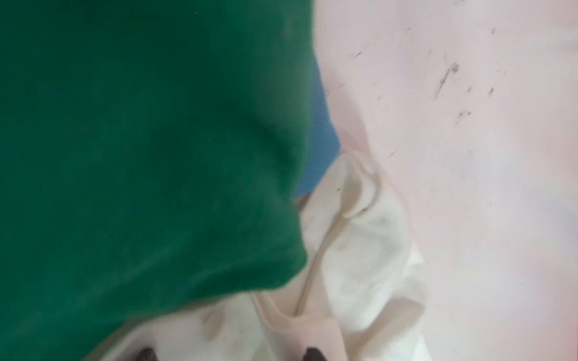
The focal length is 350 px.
Operator: What's farther from the viewpoint: the surface at (403, 32) or the surface at (461, 121)?
Robot: The surface at (461, 121)
Operator: What's farther from the viewpoint: the surface at (391, 30) or the surface at (317, 49)?
Robot: The surface at (391, 30)
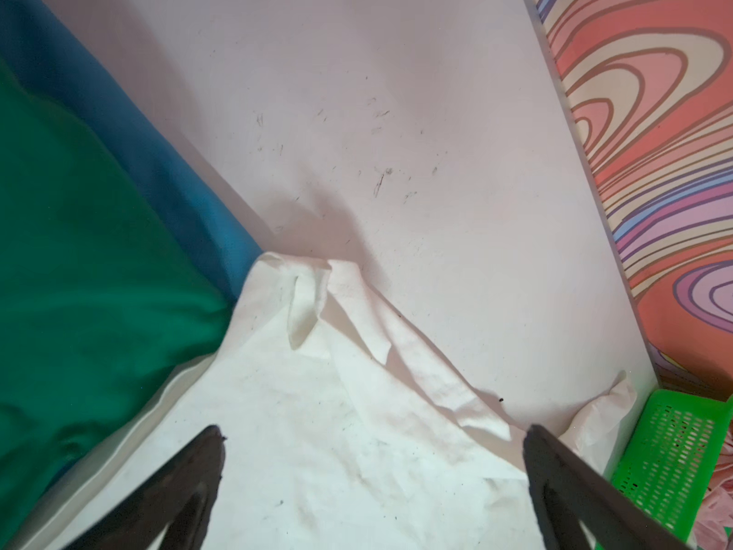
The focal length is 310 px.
Operator: What's farther from the viewpoint: the surface at (529, 238) or the surface at (323, 81)?
Robot: The surface at (529, 238)
Operator: What's farther from the viewpoint: the surface at (717, 348) or the surface at (324, 96)?
Robot: The surface at (717, 348)
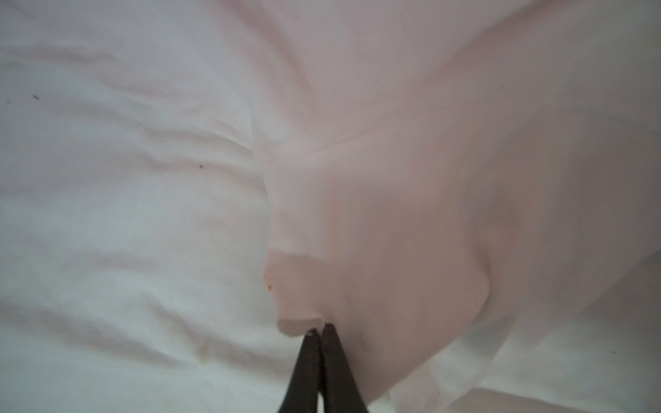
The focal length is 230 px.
Operator: What's farther from the viewpoint: the surface at (294, 381) or the surface at (127, 35)?
Robot: The surface at (127, 35)
